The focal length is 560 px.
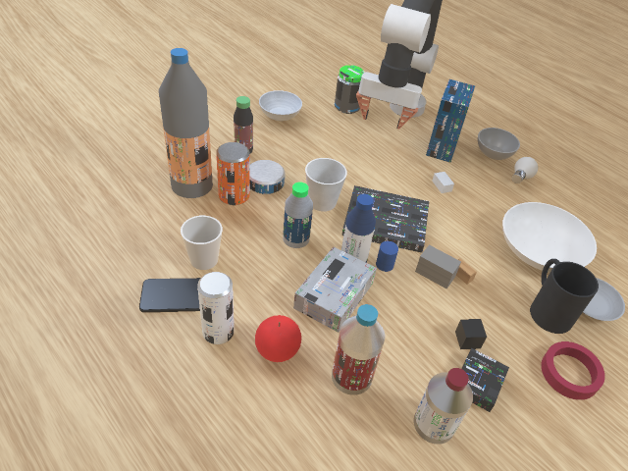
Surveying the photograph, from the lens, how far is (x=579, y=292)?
1021 millimetres

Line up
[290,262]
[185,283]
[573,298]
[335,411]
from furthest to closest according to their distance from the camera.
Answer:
[290,262]
[185,283]
[573,298]
[335,411]

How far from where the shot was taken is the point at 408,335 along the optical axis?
99.4 cm

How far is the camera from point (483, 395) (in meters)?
0.89

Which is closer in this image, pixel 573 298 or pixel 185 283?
pixel 573 298

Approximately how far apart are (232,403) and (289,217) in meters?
0.36

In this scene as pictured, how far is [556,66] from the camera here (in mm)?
1776

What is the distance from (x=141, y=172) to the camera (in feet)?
4.08

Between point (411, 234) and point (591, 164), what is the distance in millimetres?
608

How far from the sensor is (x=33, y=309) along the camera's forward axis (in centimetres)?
97.3

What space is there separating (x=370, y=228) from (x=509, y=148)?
591 millimetres

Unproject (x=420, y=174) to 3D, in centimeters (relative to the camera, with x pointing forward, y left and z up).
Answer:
(132.2, -25.5, 14.6)

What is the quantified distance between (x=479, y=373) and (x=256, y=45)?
1.20 meters

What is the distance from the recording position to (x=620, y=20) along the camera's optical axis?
2094 mm

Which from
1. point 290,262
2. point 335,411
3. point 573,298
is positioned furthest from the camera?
point 290,262

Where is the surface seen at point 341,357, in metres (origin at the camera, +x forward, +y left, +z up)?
(0.849, -0.043, -0.186)

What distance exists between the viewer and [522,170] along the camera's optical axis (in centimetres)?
130.1

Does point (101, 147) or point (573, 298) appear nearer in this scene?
point (573, 298)

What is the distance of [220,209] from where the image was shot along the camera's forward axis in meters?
1.18

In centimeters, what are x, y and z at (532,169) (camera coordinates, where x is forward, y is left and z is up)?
(130.3, -51.9, 15.8)

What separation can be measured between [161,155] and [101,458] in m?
0.70

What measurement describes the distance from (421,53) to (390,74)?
0.985 ft
